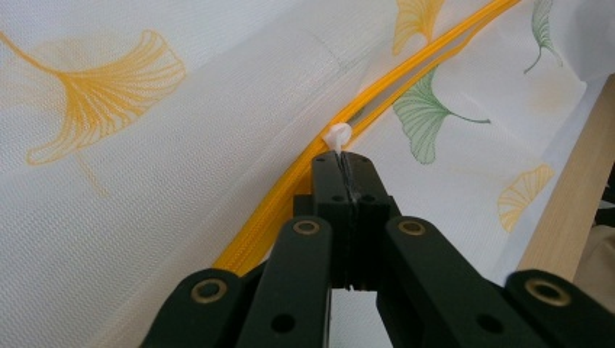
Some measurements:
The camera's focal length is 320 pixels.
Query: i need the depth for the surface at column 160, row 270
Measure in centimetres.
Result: 9.5cm
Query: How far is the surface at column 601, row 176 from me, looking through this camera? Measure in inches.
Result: 10.1in
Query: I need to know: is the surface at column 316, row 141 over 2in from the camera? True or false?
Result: True
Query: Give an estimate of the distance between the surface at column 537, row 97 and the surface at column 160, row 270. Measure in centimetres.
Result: 25.1cm
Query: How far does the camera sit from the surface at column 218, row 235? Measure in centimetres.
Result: 10.0cm
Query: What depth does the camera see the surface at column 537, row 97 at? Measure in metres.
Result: 0.217m
